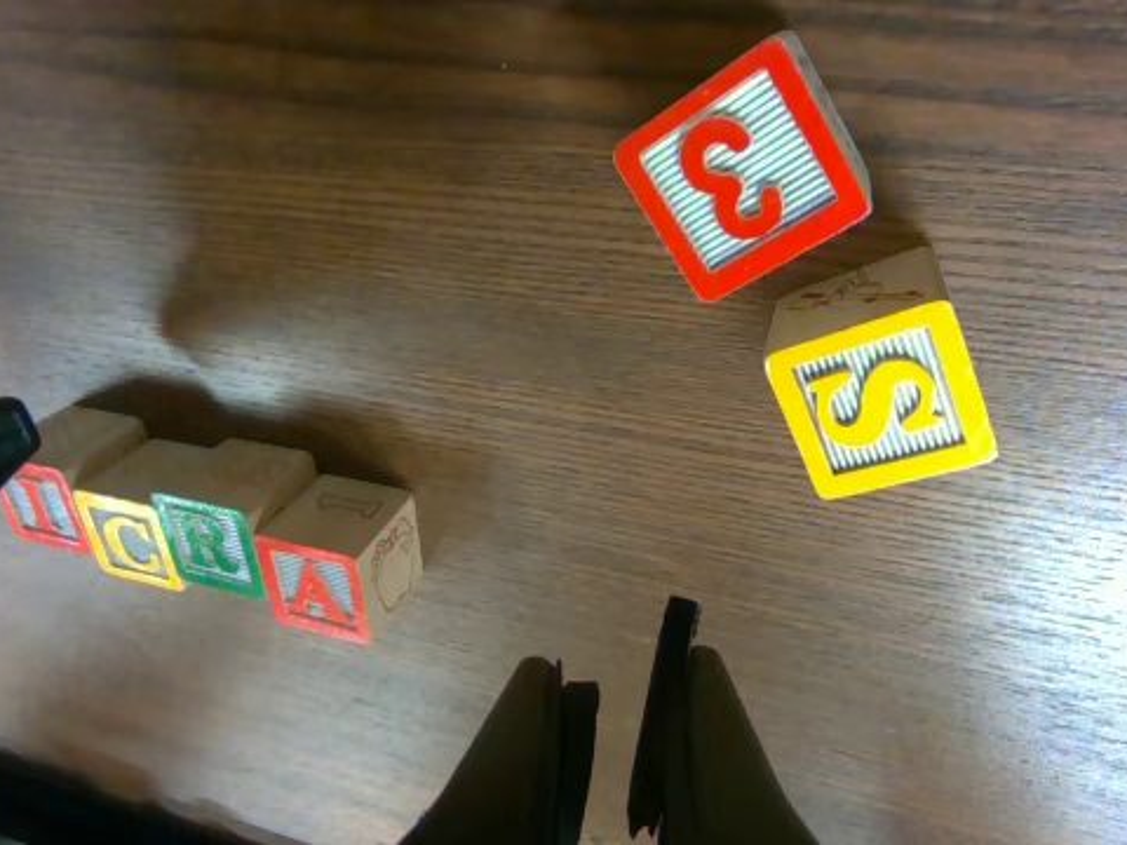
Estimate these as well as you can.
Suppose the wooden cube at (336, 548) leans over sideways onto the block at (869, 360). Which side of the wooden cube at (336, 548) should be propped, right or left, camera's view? Right
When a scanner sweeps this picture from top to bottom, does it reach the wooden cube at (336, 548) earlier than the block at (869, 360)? No
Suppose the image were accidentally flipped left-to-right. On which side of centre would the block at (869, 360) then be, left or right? Left
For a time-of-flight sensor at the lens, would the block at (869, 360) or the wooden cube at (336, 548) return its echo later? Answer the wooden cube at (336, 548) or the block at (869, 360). The wooden cube
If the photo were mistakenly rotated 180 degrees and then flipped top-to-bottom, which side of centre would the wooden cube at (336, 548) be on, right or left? Right
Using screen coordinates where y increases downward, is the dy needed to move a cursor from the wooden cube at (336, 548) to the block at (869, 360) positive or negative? Negative
